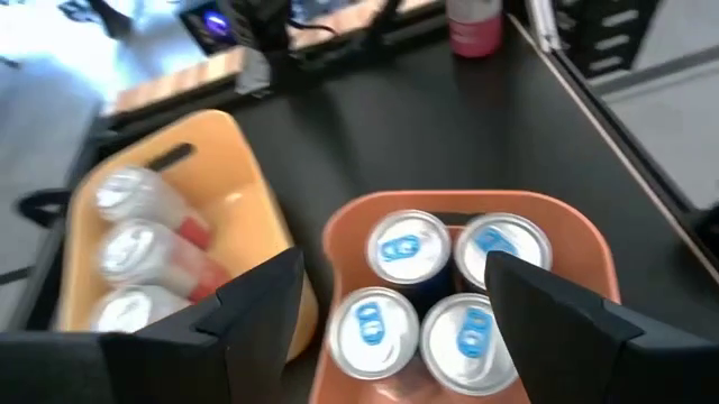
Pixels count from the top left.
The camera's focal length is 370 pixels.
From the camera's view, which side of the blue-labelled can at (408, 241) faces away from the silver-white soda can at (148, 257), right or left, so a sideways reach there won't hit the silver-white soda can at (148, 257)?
right
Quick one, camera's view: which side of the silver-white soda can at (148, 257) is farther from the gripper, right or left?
left
